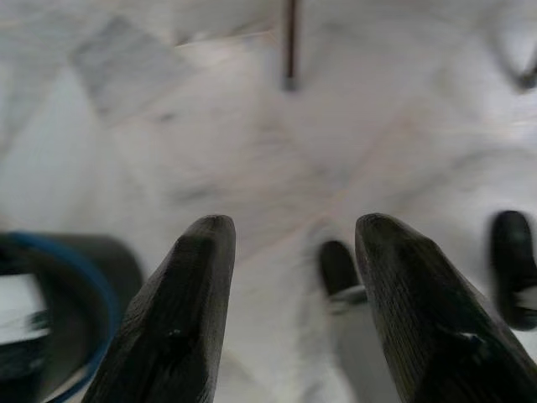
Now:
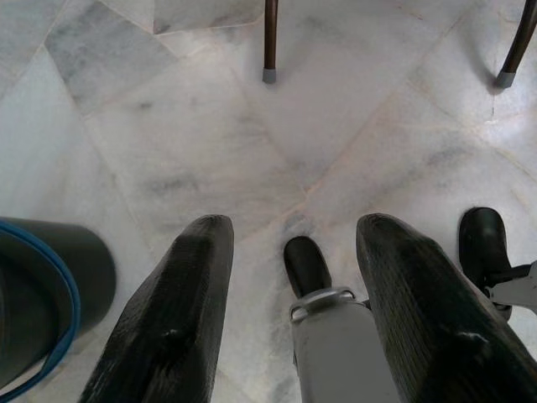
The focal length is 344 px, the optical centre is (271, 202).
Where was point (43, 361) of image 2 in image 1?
[82, 369]
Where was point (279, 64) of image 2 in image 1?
[301, 70]
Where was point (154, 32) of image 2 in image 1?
[174, 44]
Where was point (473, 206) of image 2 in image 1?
[501, 210]
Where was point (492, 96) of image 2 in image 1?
[520, 96]
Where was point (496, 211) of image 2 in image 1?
[524, 215]
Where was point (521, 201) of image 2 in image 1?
out of view
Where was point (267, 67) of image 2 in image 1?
[289, 75]
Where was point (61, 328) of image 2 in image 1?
[99, 339]
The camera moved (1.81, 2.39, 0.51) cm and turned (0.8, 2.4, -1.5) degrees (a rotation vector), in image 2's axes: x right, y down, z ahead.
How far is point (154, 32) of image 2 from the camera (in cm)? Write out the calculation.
Match in image 1: (174, 44)
Lens distortion: small
With the camera's turn undone = (174, 44) rotated by (-0.8, -2.4, 1.5) degrees = (163, 45)
Parallax in y = 45 − 32 = 13 px
Pixels from centre = 45 − 202 = -157 px
Depth = (focal length × move down − pixels from centre × move ahead) ÷ parallax = (344 × 2.39 − (-157) × 0.51) ÷ 13 = (822.16 − (-80.07)) ÷ 13 = 902.23 ÷ 13 = 69.4 cm
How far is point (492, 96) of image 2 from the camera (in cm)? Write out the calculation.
Match in image 1: (520, 96)
Lens distortion: small
With the camera's turn undone = (520, 96) rotated by (-0.8, -2.4, 1.5) degrees = (500, 110)
Parallax in y = 110 − 96 = 14 px
Pixels from centre = 110 − 202 = -92 px
Depth = (focal length × move down − pixels from centre × move ahead) ÷ parallax = (344 × 2.39 − (-92) × 0.51) ÷ 14 = (822.16 − (-46.92)) ÷ 14 = 869.08 ÷ 14 = 62.1 cm
